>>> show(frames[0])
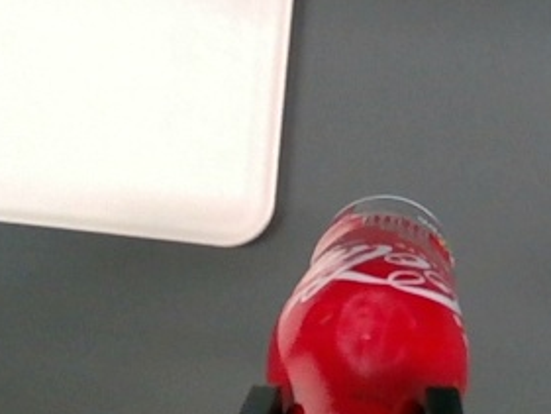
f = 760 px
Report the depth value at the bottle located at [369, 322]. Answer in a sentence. The z-distance from the camera to the bottle located at [369, 322] is 16.9 centimeters.
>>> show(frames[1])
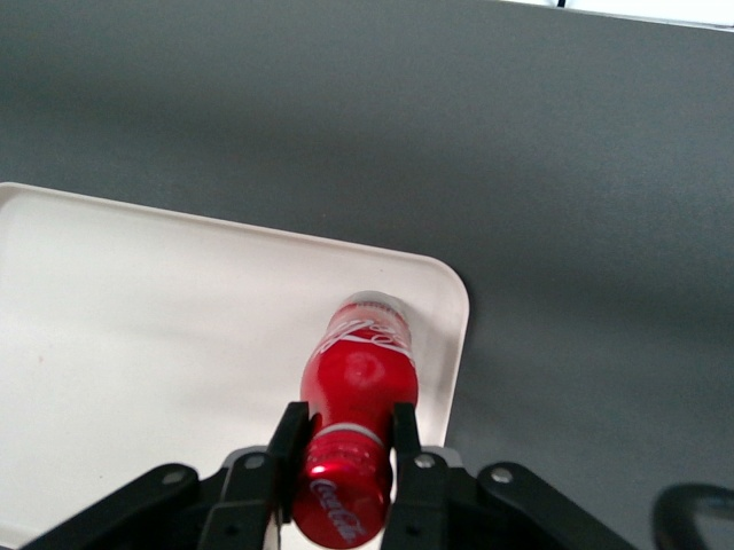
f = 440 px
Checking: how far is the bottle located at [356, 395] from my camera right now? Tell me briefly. The bottle located at [356, 395] sits 15.4 centimeters from the camera.
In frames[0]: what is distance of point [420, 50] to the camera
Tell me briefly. Point [420, 50] sits 50.9 centimeters from the camera.
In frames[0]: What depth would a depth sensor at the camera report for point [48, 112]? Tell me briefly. From the lens, point [48, 112] is about 55.2 centimeters away.
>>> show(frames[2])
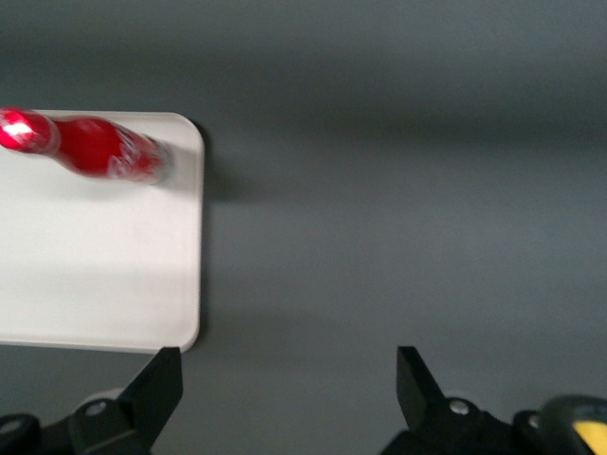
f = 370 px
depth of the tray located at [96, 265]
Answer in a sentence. The scene depth at the tray located at [96, 265] is 42.6 centimeters.
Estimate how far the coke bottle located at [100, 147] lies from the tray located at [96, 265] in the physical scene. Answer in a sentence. The tray located at [96, 265] and the coke bottle located at [100, 147] are 19.1 centimeters apart.
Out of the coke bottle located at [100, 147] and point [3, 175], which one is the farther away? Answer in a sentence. In this photo, of the coke bottle located at [100, 147] and point [3, 175], the more distant one is point [3, 175].
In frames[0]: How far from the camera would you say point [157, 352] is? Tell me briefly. Point [157, 352] lies at roughly 57.6 centimeters from the camera.
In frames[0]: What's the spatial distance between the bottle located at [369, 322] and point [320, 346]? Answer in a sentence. Between the bottle located at [369, 322] and point [320, 346], the distance is 1.2 centimeters.
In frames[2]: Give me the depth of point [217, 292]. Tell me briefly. In camera coordinates, point [217, 292] has a depth of 42.3 centimeters.
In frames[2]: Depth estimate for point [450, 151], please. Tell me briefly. The camera sees point [450, 151] at a depth of 40.8 centimeters.
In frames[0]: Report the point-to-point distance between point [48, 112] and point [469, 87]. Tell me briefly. Straight-line distance, point [48, 112] to point [469, 87]: 29.4 centimeters.
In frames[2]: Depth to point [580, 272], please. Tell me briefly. The depth of point [580, 272] is 40.9 centimeters.
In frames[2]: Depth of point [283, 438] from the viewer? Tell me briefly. The distance from the camera to point [283, 438] is 42.8 centimeters.
